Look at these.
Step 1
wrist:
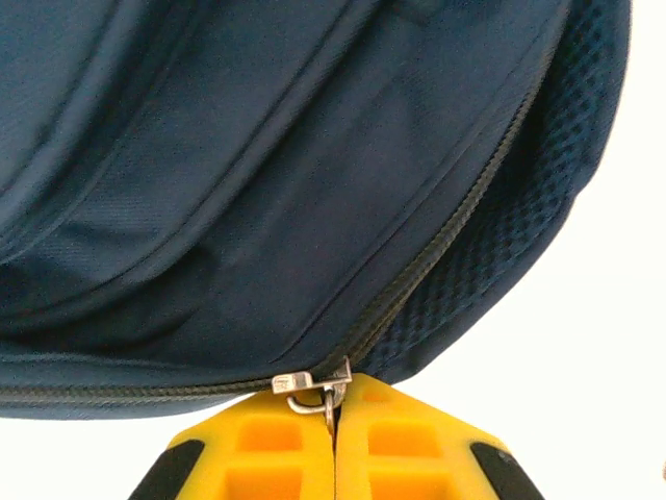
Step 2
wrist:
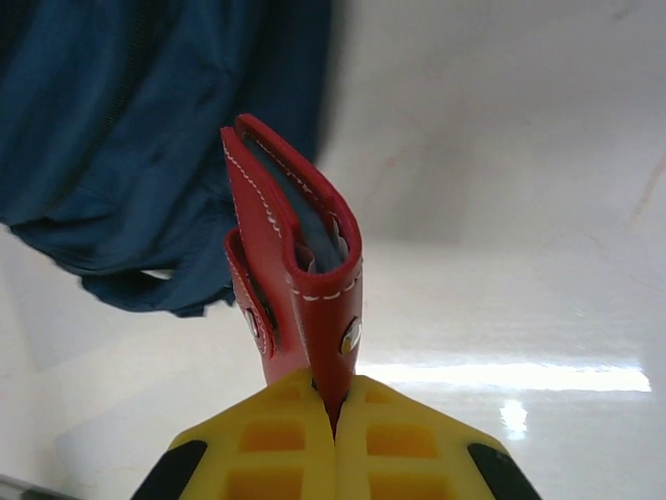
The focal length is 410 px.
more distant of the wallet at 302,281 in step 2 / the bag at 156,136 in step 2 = The bag
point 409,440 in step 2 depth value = 0.072 meters
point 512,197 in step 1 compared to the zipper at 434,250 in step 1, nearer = The zipper at 434,250 in step 1
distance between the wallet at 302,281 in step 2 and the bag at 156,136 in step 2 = 0.141 meters
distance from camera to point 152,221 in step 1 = 0.099 meters
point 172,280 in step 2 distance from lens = 0.229 meters
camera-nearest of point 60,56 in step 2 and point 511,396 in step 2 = Point 60,56 in step 2
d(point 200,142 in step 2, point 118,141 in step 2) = 0.040 meters
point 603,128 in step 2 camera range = 0.156 meters
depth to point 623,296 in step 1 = 0.164 meters
